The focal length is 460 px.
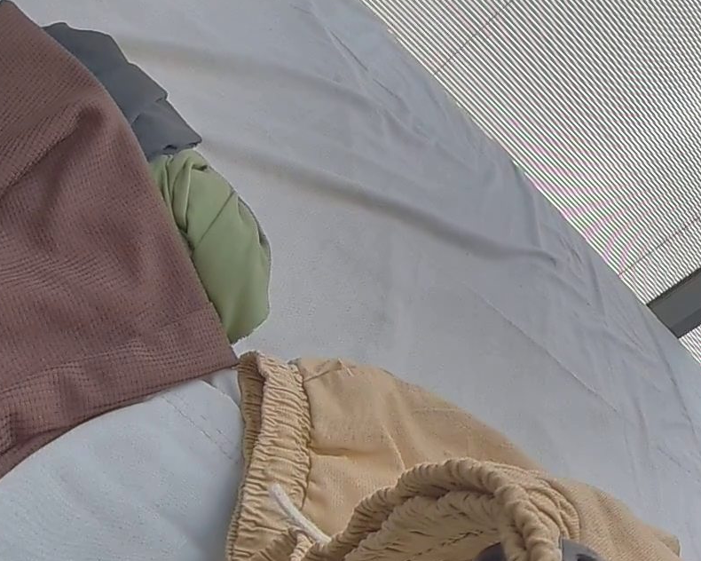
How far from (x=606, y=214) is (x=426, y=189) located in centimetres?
85.7

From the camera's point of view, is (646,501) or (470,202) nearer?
(646,501)

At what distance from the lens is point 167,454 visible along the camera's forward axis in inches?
8.11

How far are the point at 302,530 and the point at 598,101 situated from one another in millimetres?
1215

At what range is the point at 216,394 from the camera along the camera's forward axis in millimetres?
243

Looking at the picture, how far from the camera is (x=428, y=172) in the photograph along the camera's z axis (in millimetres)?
653

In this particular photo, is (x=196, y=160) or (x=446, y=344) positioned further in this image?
(x=446, y=344)

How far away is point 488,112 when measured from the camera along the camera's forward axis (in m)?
1.137

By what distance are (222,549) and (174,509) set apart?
0.032 m

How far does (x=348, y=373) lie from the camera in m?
0.270

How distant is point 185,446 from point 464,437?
0.165 meters

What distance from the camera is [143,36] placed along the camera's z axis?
0.412 m

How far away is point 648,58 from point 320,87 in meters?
0.896

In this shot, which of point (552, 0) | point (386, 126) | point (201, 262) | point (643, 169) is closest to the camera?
point (201, 262)

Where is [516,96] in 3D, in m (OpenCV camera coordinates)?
(0.400, -0.484, 1.093)

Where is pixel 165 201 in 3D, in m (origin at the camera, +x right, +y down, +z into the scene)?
(-0.107, -0.045, 0.272)

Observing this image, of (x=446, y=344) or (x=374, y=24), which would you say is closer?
(x=446, y=344)

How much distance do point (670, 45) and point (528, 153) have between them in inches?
18.74

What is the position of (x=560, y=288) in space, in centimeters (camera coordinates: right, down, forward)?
(35.3, 1.1, 72.9)

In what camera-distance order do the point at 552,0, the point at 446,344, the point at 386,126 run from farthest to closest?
1. the point at 552,0
2. the point at 386,126
3. the point at 446,344

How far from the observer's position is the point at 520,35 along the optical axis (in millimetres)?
1014

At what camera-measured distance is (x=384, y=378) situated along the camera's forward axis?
0.278 meters

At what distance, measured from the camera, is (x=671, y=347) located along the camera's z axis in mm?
1049
